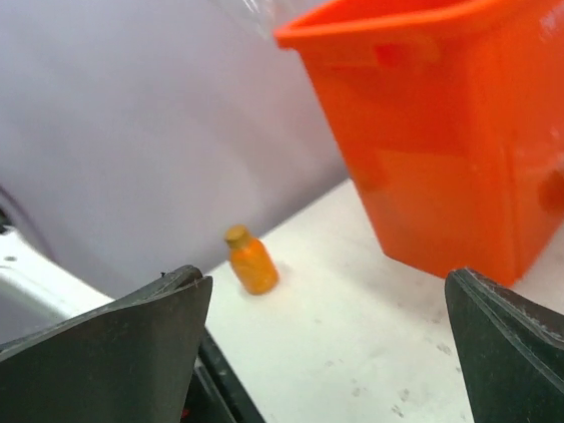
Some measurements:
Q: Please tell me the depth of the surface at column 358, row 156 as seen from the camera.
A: I'd say 58.8 cm.
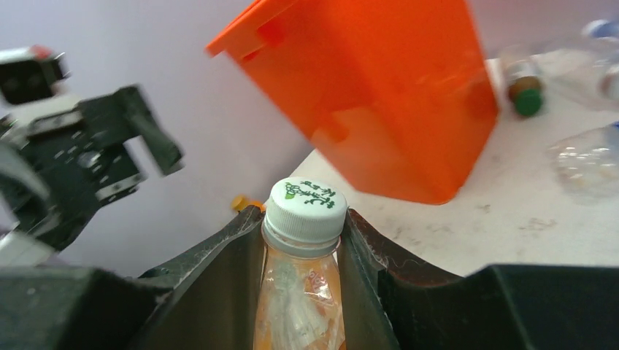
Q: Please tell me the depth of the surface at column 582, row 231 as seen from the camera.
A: I'd say 35.1 cm.
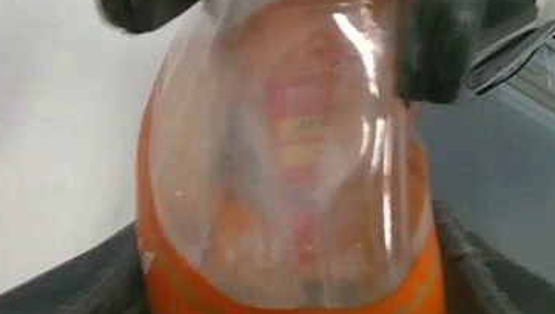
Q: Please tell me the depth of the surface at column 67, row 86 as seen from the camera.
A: I'd say 49.0 cm.
